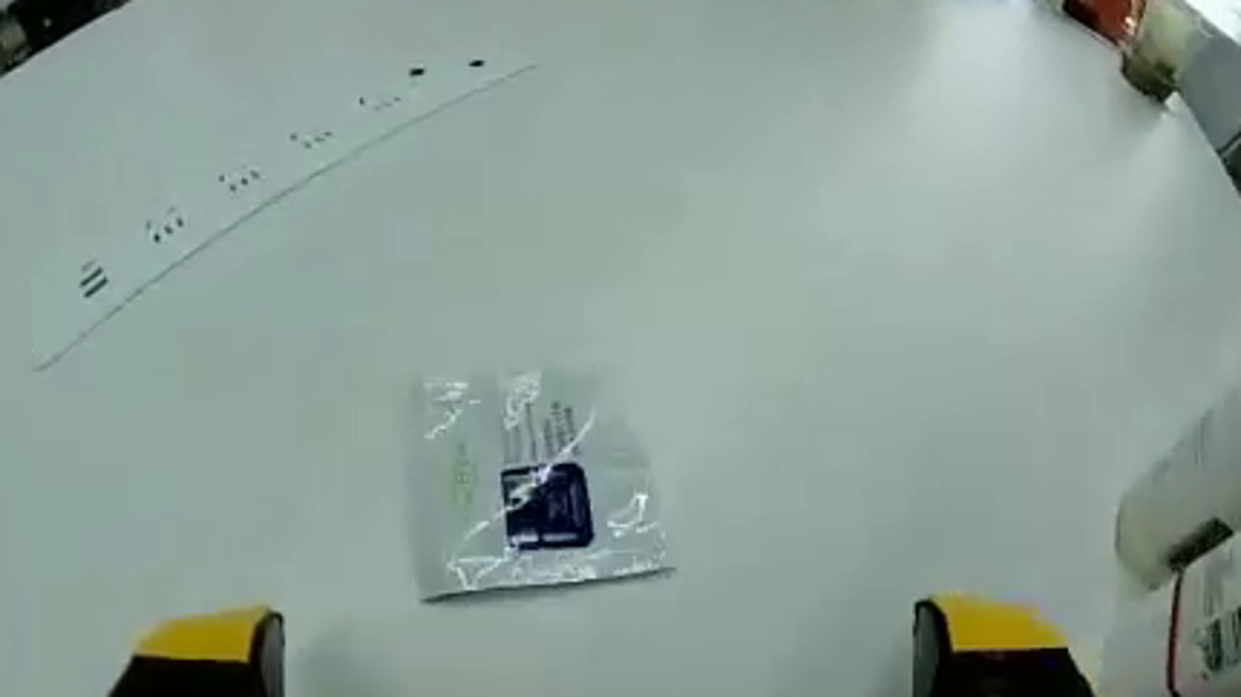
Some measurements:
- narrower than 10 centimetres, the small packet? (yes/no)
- yes
